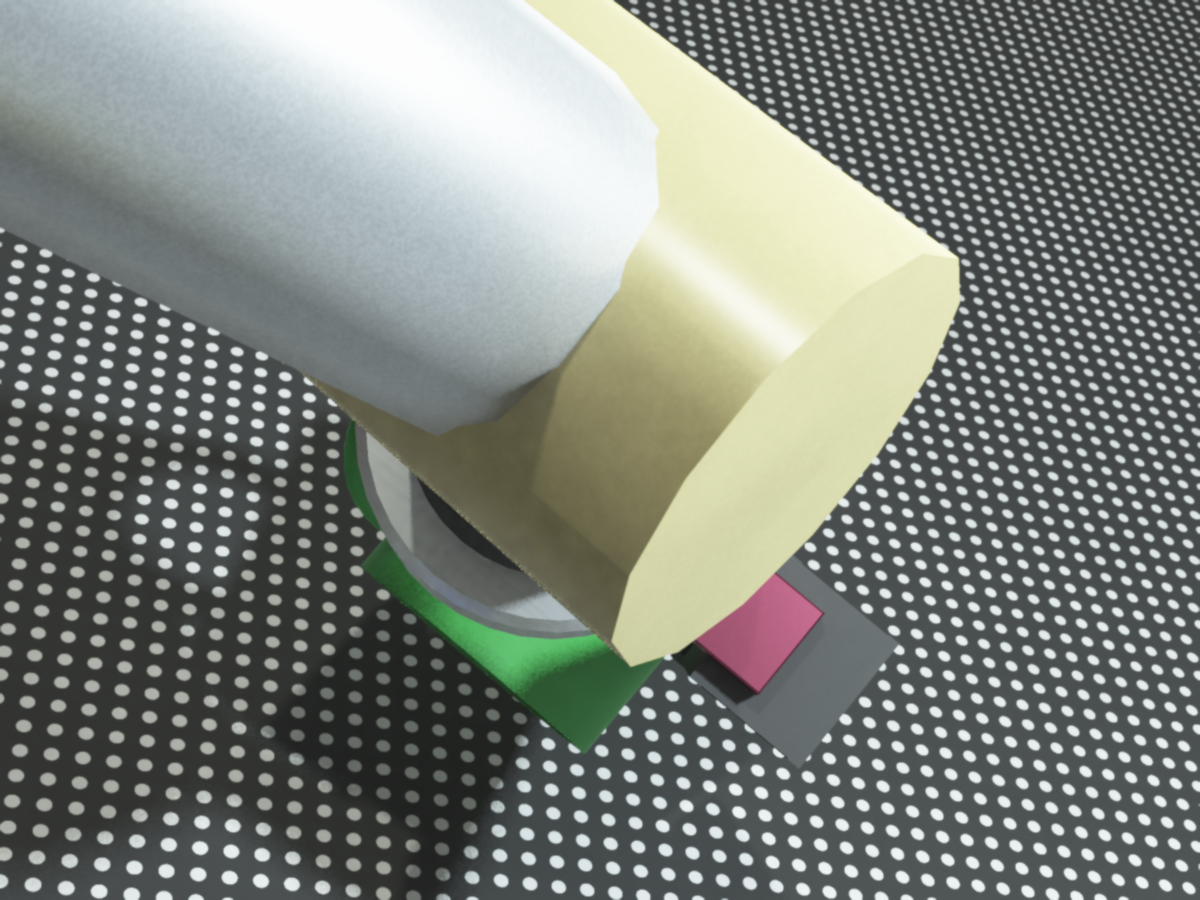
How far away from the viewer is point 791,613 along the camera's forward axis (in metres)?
0.44

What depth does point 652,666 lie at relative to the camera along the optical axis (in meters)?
0.55

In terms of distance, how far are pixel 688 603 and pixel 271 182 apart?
3.65 inches

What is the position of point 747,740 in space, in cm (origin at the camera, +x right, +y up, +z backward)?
(4.5, -9.0, -63.5)

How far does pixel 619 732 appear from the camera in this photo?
62.2cm

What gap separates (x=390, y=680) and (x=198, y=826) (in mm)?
80

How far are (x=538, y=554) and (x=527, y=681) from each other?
267 mm

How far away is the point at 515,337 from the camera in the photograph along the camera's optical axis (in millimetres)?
234

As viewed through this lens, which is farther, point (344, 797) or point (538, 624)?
point (344, 797)

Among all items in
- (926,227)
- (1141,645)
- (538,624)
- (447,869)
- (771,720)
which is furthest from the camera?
(926,227)

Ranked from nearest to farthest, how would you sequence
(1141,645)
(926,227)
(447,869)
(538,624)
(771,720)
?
(538,624) < (771,720) < (447,869) < (1141,645) < (926,227)

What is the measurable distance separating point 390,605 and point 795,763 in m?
0.22

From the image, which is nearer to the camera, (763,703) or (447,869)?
(763,703)

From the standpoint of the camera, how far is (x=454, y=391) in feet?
0.79

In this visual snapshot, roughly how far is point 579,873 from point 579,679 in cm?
8.3

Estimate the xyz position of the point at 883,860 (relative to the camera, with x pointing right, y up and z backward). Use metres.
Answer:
(0.085, -0.123, -0.617)

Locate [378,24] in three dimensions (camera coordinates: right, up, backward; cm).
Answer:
(-2.2, 4.2, -20.4)

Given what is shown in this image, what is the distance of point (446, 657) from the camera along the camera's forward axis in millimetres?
623

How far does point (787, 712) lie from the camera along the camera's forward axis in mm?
441

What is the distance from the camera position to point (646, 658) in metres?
0.27

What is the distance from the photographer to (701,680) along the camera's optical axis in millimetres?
440

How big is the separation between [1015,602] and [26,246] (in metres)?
0.36
